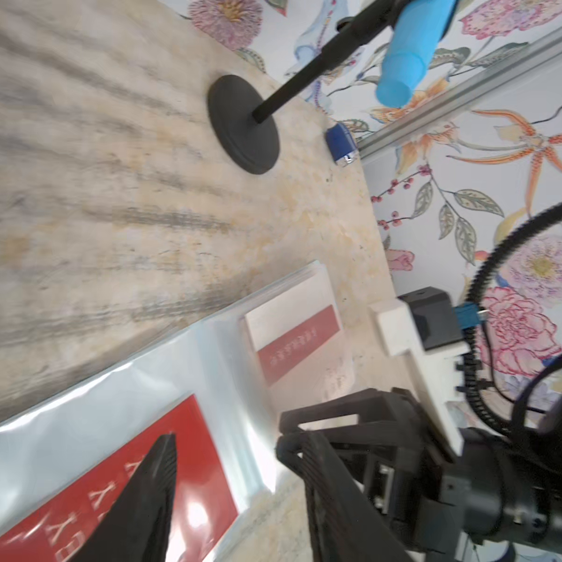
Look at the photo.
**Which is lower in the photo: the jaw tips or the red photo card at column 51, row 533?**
the red photo card at column 51, row 533

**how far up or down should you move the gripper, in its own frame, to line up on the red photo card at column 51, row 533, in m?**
down by 0.10 m

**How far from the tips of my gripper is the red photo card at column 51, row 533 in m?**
0.14 m

